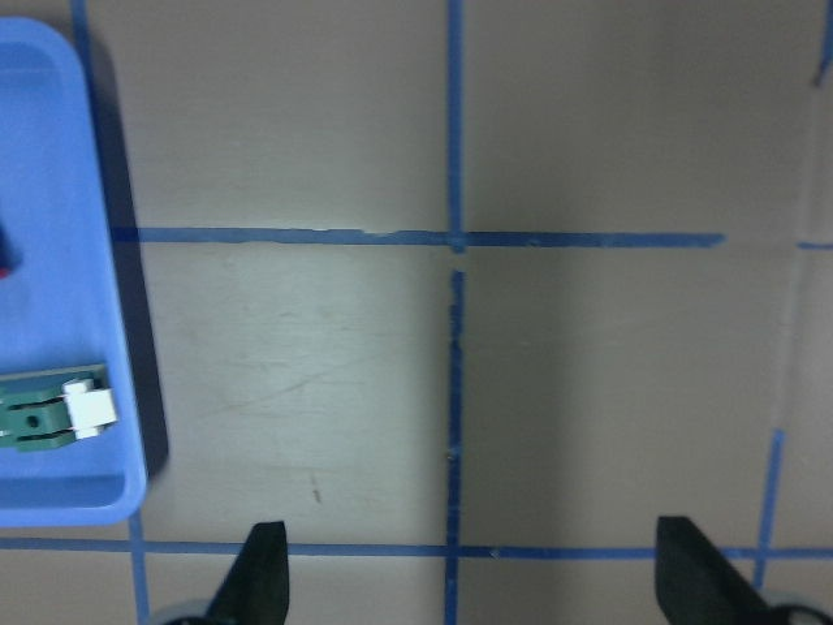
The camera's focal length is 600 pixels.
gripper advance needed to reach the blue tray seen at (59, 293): 26.2 cm
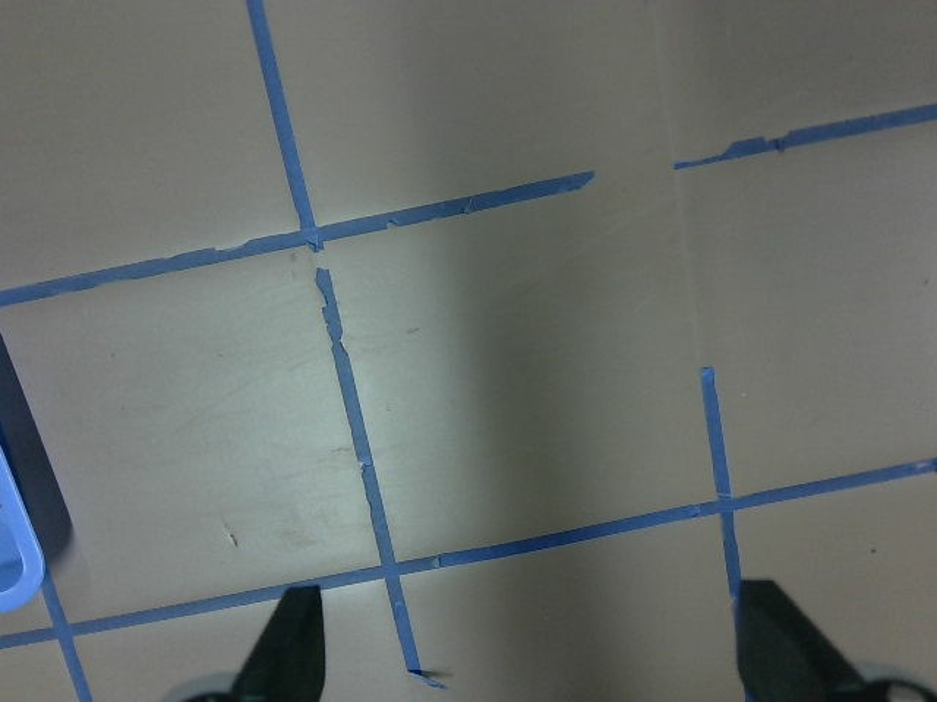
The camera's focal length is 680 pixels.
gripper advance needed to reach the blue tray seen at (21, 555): 27.6 cm
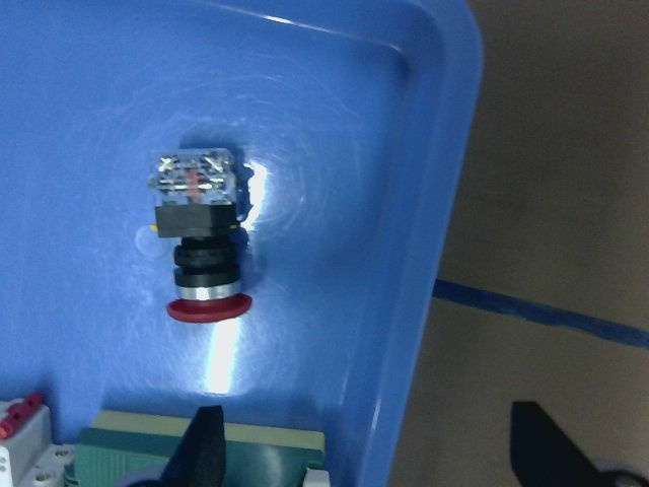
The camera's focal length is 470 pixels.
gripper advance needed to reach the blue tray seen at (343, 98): 6.1 cm
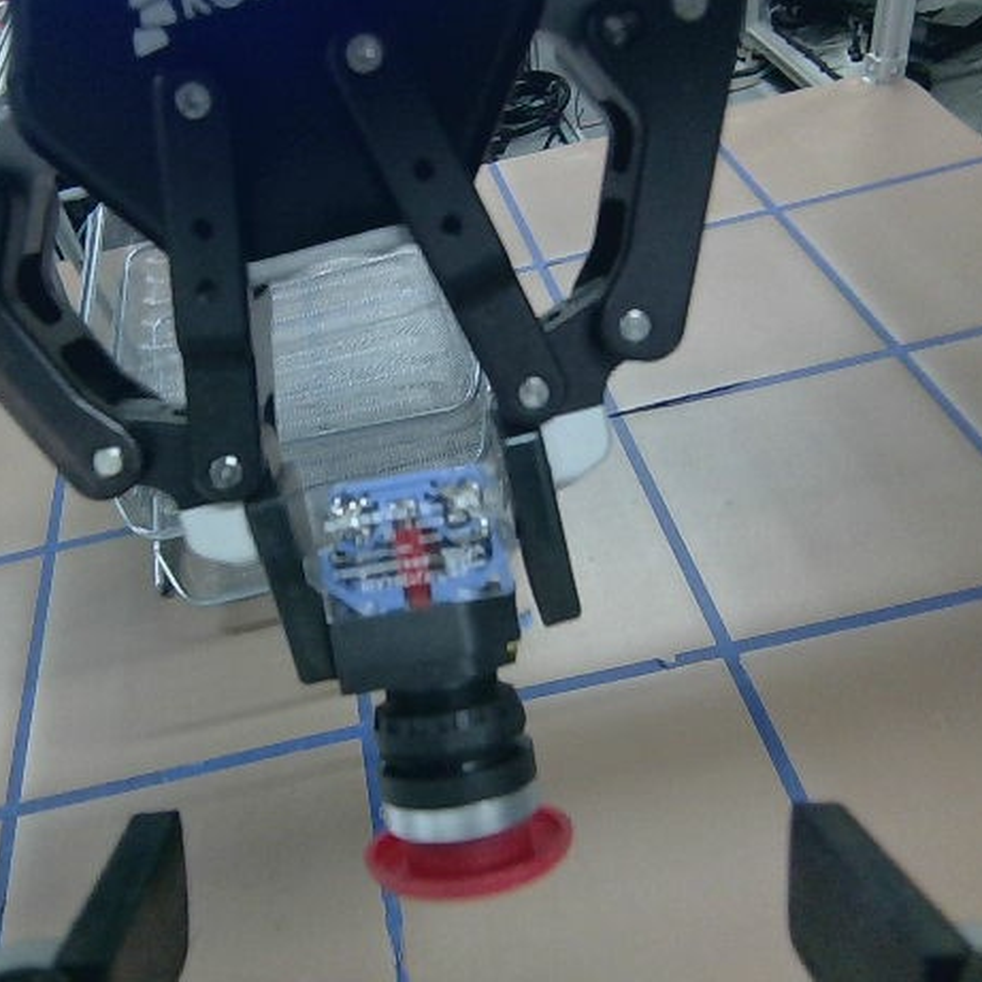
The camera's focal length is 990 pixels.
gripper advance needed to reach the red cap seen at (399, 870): 10.3 cm
